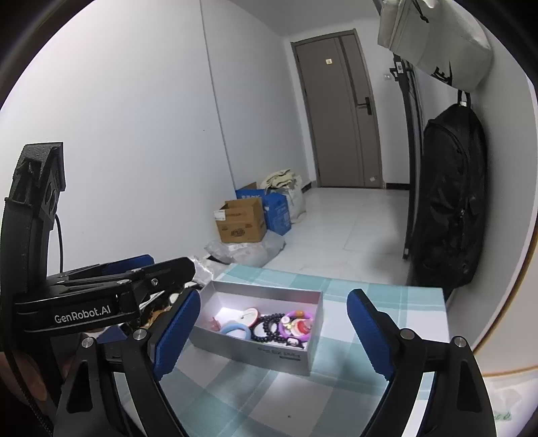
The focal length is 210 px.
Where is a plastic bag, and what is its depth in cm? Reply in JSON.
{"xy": [247, 254], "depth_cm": 113.1}
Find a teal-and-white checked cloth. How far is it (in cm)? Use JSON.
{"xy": [219, 396], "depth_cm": 18.9}
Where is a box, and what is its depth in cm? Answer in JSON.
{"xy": [221, 298], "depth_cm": 33.4}
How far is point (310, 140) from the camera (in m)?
2.360
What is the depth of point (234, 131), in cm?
136.9
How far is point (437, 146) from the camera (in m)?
0.301
